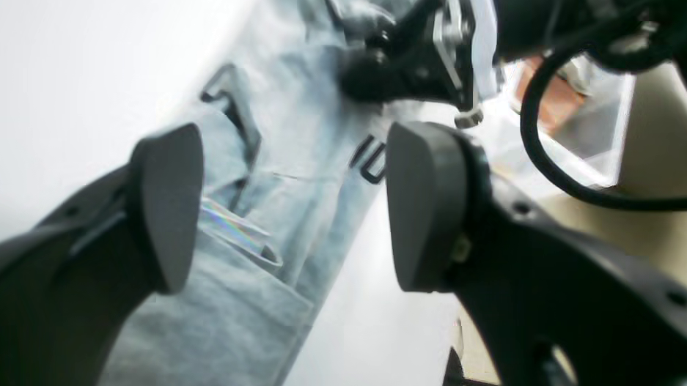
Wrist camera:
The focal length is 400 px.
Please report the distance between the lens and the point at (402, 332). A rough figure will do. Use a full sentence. The range from the camera to the point at (402, 332) is 28 centimetres.
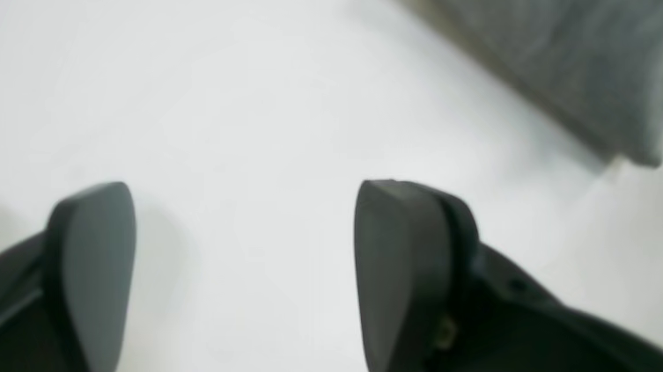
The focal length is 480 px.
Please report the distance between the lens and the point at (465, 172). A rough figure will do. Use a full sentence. The range from the camera to the point at (465, 172) is 21 centimetres.
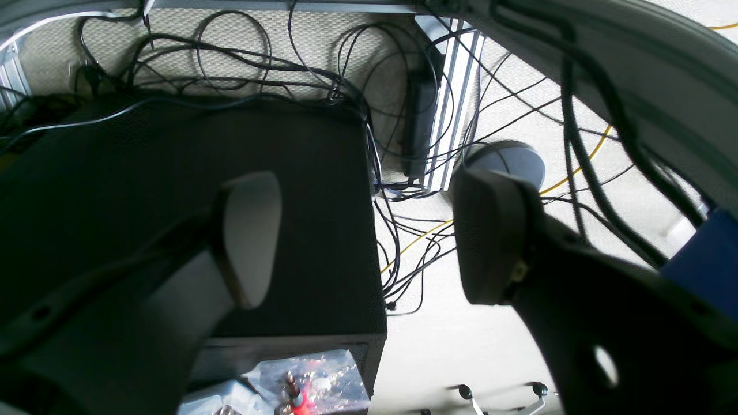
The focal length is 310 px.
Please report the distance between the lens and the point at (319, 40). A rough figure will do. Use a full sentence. The range from the camera to the point at (319, 40) is 48 centimetres.
